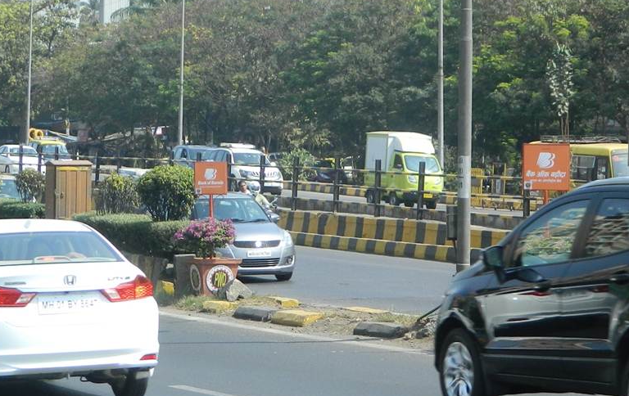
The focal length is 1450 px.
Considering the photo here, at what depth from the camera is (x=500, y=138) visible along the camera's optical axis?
50.9 meters

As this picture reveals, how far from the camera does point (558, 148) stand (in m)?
24.8

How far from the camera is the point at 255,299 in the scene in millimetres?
20004

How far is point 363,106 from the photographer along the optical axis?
5956 cm

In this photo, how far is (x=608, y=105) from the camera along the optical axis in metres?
48.8

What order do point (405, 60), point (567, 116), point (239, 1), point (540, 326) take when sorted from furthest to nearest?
point (239, 1) → point (405, 60) → point (567, 116) → point (540, 326)

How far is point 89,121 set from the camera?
79.4 m

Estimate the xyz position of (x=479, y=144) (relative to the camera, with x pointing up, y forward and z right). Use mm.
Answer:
(1946, 52705, 5967)

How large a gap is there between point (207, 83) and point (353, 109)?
43.7 feet

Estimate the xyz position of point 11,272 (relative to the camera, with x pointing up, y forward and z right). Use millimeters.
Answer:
(-555, 10854, -2265)

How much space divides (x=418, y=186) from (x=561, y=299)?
1061 inches

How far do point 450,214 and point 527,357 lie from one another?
21.0 metres

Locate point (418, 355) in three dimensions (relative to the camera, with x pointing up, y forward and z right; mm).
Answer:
(-1589, 14797, 1045)

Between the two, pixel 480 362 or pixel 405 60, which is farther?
pixel 405 60

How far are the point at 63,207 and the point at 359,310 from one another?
1009 centimetres

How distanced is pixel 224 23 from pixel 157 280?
52.1 m

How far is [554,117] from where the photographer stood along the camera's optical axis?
161 ft

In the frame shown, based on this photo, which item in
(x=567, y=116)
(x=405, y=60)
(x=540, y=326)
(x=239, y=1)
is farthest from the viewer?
(x=239, y=1)

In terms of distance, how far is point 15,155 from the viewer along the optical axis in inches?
2439

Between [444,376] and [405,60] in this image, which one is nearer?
[444,376]

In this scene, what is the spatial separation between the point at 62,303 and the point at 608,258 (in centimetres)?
415

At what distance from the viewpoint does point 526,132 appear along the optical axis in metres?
50.4
